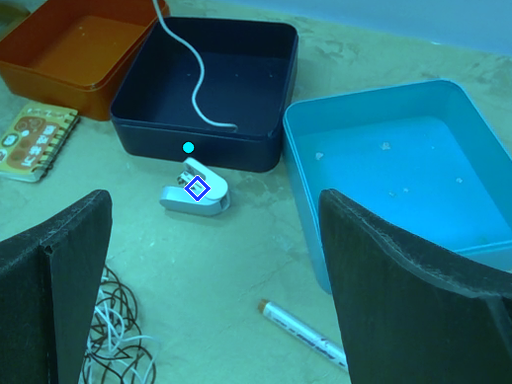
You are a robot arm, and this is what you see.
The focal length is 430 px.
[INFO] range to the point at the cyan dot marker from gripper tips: 307 millimetres
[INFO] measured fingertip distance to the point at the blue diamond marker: 285 millimetres
